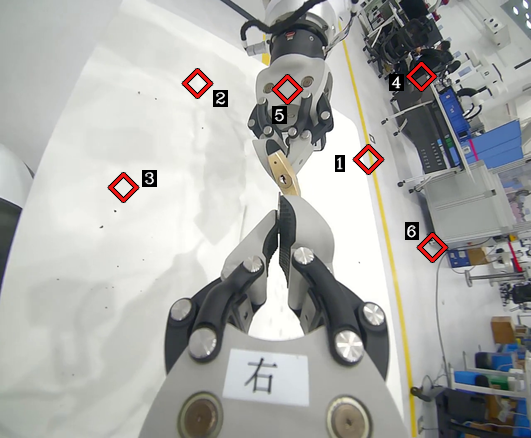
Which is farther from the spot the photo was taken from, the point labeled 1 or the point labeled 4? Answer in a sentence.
Between the point labeled 1 and the point labeled 4, the greater distance from the camera belongs to the point labeled 4.
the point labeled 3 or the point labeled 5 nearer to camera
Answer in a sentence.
In this photo, of the point labeled 3 and the point labeled 5, the one closer to the camera is the point labeled 5.
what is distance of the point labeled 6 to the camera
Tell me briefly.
The scene depth at the point labeled 6 is 94 inches.
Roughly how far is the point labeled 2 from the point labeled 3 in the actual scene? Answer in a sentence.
The distance separating the point labeled 2 and the point labeled 3 is roughly 9 inches.
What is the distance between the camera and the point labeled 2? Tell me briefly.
The depth of the point labeled 2 is 13 inches.
